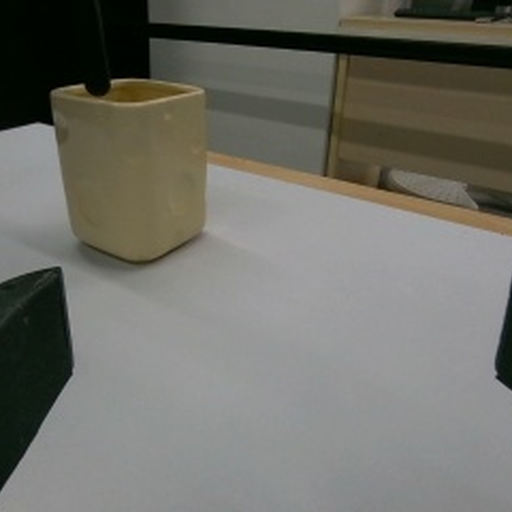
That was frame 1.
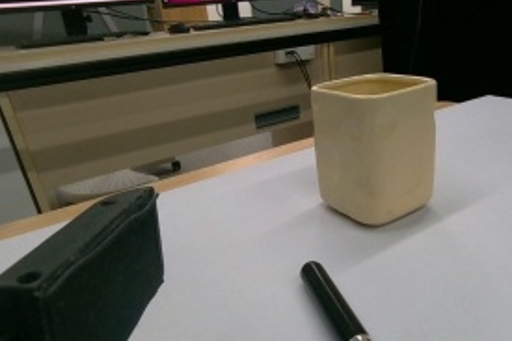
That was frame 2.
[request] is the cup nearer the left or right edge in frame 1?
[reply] left
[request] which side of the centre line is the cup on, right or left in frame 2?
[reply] right
